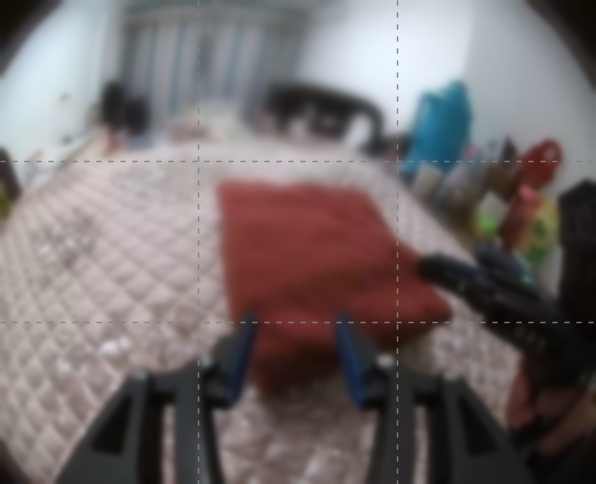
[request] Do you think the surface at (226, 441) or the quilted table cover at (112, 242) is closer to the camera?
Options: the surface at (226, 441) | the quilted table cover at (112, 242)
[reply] the surface at (226, 441)
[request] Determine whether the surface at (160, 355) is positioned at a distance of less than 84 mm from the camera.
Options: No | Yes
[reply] No
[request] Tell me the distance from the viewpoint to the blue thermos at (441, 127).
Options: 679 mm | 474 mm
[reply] 474 mm
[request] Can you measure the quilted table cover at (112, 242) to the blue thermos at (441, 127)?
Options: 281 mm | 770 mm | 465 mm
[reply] 770 mm
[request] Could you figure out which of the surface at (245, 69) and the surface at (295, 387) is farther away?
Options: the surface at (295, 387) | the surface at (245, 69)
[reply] the surface at (245, 69)
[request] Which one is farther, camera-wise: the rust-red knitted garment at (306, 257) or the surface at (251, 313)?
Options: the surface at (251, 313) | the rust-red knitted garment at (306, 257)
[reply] the rust-red knitted garment at (306, 257)
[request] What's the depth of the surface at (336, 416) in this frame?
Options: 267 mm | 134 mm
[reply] 134 mm
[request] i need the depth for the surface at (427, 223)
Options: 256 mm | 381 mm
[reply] 381 mm
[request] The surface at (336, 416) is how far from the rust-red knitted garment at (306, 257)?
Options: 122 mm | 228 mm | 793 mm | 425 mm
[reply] 122 mm
